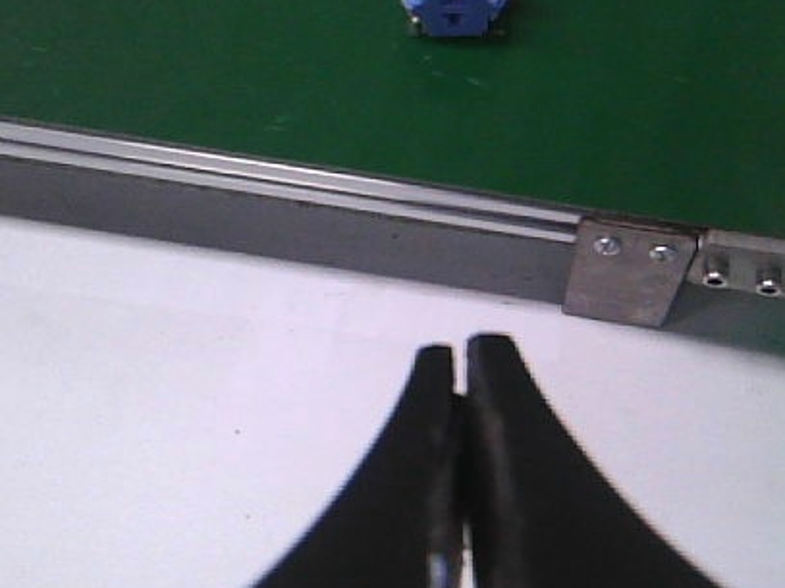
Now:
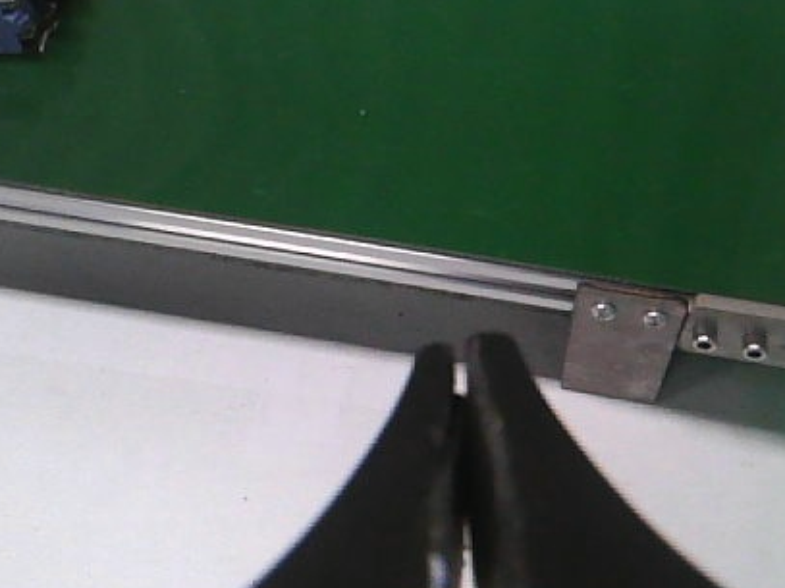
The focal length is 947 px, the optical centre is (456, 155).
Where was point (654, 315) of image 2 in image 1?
[662, 249]
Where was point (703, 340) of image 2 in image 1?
[713, 276]
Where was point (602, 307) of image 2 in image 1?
[606, 241]
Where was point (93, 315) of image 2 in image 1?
[72, 240]
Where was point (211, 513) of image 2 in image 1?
[202, 447]
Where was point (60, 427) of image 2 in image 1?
[44, 359]
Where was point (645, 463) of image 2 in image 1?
[649, 390]
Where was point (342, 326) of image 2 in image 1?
[333, 251]
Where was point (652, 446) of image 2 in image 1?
[658, 372]
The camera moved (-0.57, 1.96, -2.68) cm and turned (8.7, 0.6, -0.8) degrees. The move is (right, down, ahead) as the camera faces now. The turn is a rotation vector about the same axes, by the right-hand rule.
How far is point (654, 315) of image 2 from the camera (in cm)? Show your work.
Same point in image 1: (662, 249)
Lens distortion: small
Corrected for the turn = (662, 249) rotated by (-8.7, -0.6, 0.8) degrees = (655, 400)
Shift in y = 400 - 315 = 85 px
Pixels from centre = 400 - 155 = 245 px
Depth = (focal length · move down - pixels from centre · move ahead) / shift = (947 · 1.96 - 245 · (-2.68)) / 85 = (1856.12 - (-656.6)) / 85 = 2512.72 / 85 = 29.6 cm
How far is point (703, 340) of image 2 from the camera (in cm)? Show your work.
Same point in image 1: (713, 276)
Lens distortion: small
Corrected for the turn = (713, 276) rotated by (-8.7, -0.6, 0.8) degrees = (708, 429)
Shift in y = 429 - 340 = 89 px
Pixels from centre = 429 - 155 = 274 px
Depth = (focal length · move down - pixels from centre · move ahead) / shift = (947 · 1.96 - 274 · (-2.68)) / 89 = (1856.12 - (-734.32)) / 89 = 2590.44 / 89 = 29.1 cm
